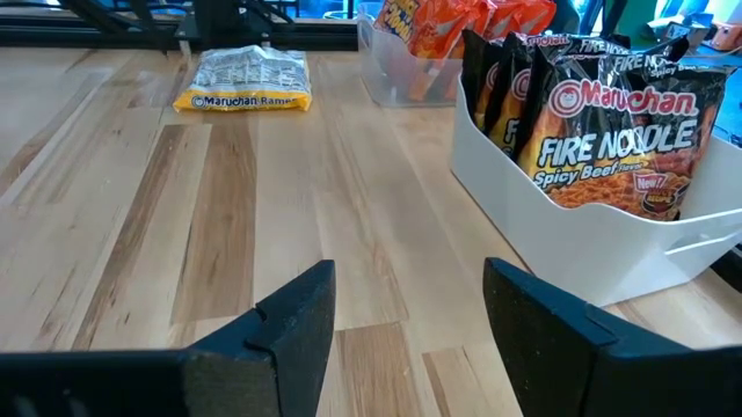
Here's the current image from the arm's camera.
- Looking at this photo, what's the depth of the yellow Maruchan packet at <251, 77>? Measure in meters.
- about 0.394 meters
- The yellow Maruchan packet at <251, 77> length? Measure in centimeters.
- about 12.0 centimeters
